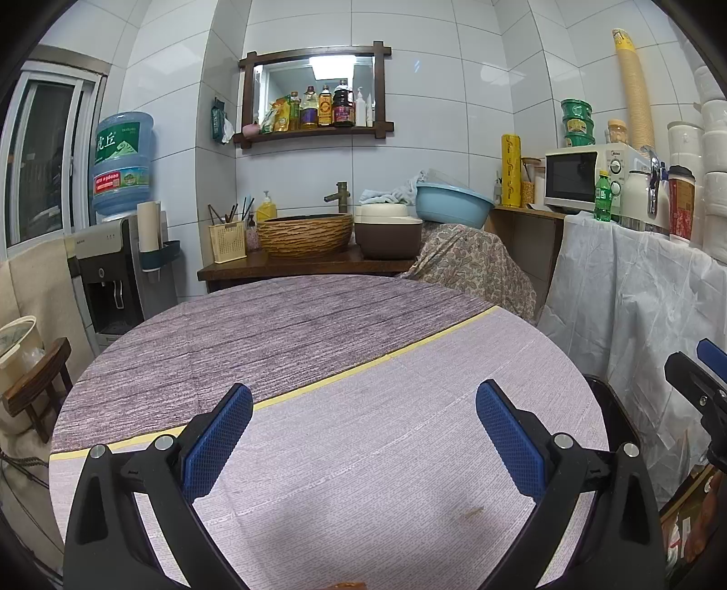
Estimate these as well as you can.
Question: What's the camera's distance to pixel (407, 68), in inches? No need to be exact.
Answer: 41

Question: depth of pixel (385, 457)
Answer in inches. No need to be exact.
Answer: 9

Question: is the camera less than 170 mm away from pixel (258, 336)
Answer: No.

